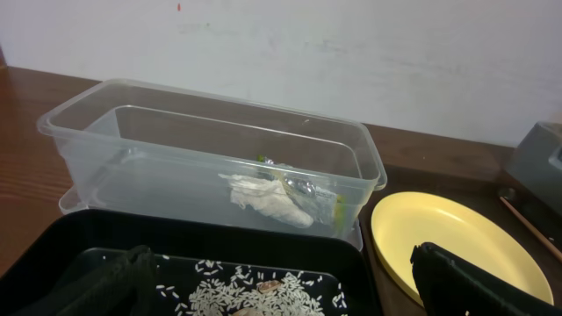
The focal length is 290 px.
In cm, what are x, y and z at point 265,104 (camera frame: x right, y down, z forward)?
(-3.8, -11.5, 60.2)

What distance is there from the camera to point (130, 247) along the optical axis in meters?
0.261

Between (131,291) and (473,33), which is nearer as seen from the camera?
(131,291)

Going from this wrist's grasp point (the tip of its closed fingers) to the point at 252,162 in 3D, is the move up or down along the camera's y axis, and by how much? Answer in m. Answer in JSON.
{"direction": "up", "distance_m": 0.030}

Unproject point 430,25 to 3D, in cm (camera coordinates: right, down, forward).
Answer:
(26.7, -24.1, 51.3)

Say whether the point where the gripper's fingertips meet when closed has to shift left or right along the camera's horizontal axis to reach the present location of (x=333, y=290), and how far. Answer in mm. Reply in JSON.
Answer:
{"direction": "right", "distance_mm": 47}

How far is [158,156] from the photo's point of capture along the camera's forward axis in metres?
0.249

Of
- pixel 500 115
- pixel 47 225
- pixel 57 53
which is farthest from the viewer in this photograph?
pixel 500 115

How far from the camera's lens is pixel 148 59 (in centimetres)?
55.8

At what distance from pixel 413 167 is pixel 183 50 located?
477mm

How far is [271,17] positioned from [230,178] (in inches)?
14.68

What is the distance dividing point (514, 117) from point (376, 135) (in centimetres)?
31.1

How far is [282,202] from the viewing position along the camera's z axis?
0.278m

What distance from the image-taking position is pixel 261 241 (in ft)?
0.868

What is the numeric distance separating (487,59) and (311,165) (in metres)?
0.435

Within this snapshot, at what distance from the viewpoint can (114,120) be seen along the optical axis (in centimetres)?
34.3

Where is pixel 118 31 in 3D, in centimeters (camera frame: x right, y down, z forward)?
(-31.0, -24.0, 53.2)

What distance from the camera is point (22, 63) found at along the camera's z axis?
571 mm

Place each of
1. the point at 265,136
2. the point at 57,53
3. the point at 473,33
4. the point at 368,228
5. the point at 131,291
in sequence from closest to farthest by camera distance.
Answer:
the point at 131,291, the point at 368,228, the point at 265,136, the point at 473,33, the point at 57,53

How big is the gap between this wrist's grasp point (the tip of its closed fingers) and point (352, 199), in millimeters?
185

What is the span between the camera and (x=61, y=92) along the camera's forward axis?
515 mm

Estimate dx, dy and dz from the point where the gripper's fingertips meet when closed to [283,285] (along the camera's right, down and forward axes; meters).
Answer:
(0.001, 0.083, 0.165)

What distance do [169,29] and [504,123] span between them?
2.357 feet

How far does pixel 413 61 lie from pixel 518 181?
11.54 inches

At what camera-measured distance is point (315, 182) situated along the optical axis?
10.05 inches

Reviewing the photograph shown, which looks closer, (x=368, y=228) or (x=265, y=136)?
(x=368, y=228)
